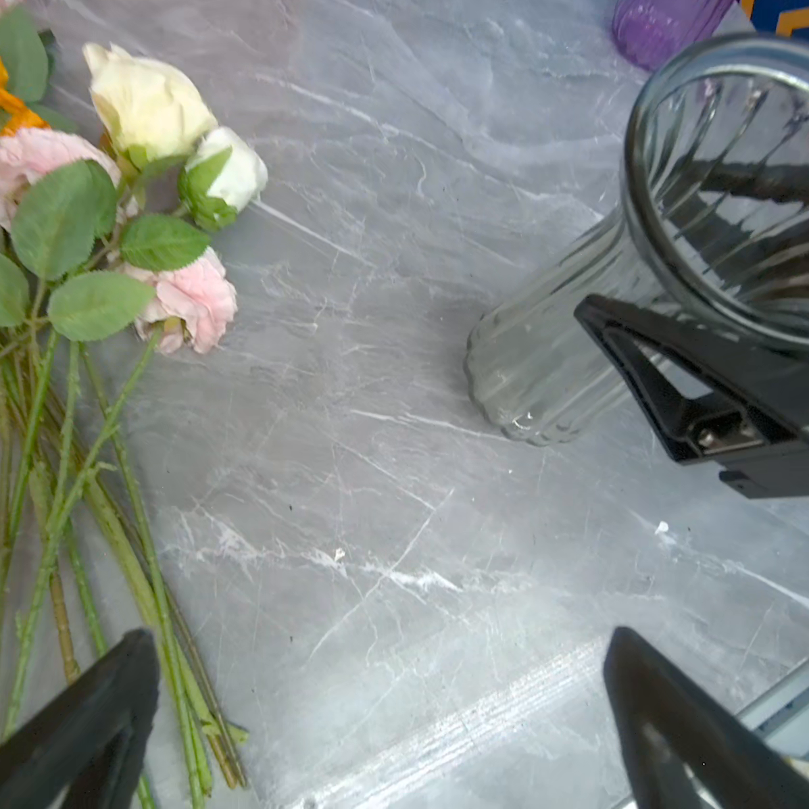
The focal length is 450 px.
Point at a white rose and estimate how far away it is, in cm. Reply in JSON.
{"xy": [150, 106], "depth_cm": 28.1}
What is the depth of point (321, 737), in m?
0.27
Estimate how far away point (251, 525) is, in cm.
29.2
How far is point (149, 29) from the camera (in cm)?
39.1
